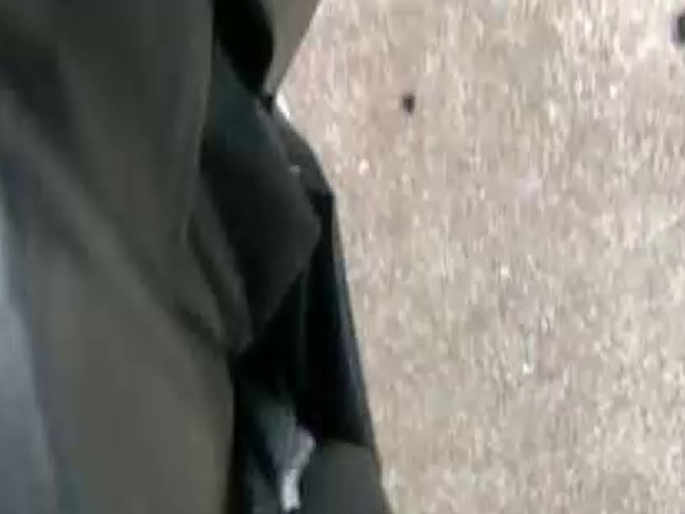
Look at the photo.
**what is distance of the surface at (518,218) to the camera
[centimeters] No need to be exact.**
36

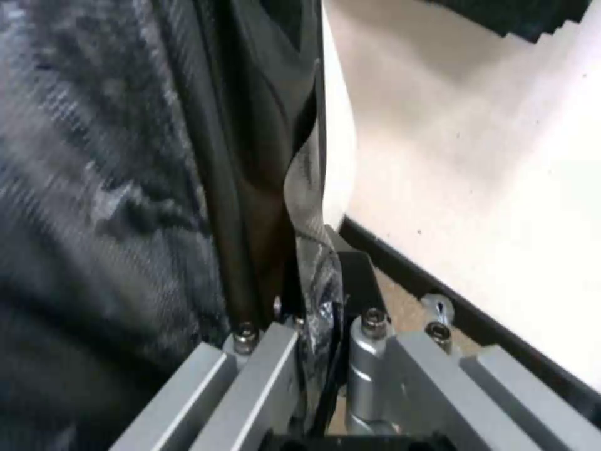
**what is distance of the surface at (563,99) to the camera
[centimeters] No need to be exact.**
34

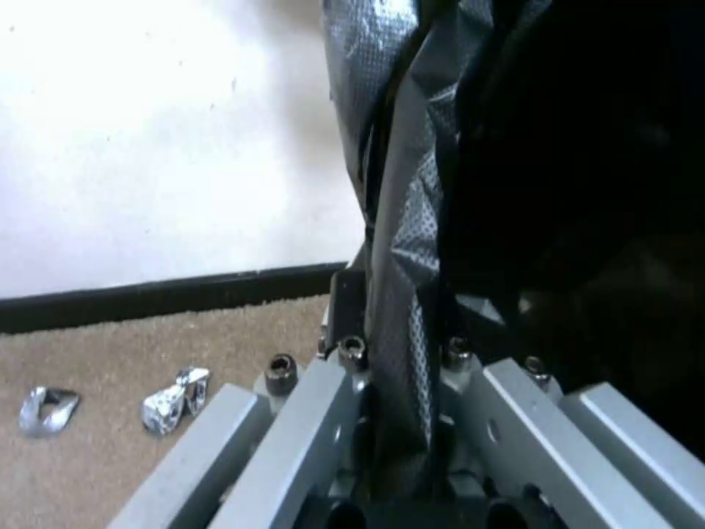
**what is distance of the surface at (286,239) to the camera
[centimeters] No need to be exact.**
56

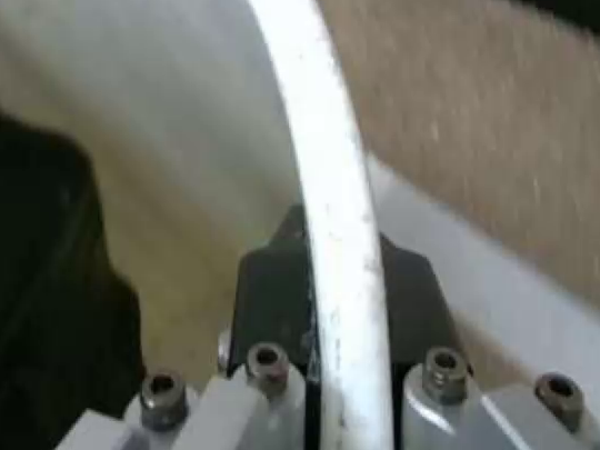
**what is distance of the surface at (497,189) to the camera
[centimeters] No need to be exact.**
44

